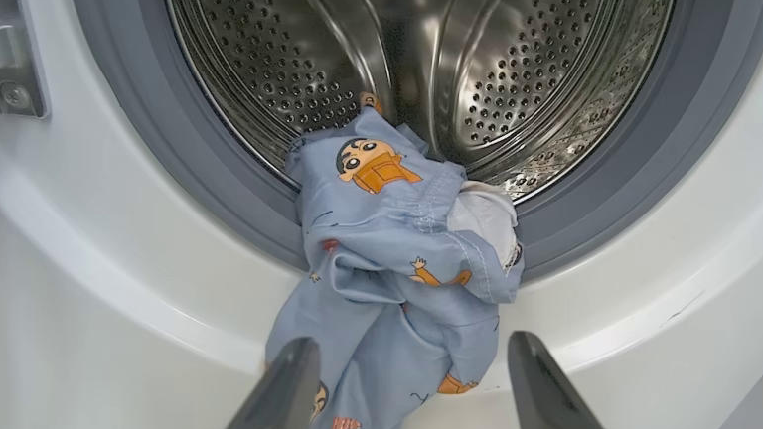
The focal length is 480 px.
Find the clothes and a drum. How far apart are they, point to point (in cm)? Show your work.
Clothes: pixel (388, 283), depth ≈ 26.1 cm
Drum: pixel (429, 26), depth ≈ 53.7 cm
Gap in the image plane ≈ 27.5 cm
Depth gap = 53.7 - 26.1 = 27.6 cm
Distance = sqrt(gap in the image plane^2 + depth gap^2) = sqrt(27.5^2 + 27.6^2) = 39.0 cm
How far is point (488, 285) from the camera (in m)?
0.250
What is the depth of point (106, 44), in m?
0.217
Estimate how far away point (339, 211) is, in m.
0.257
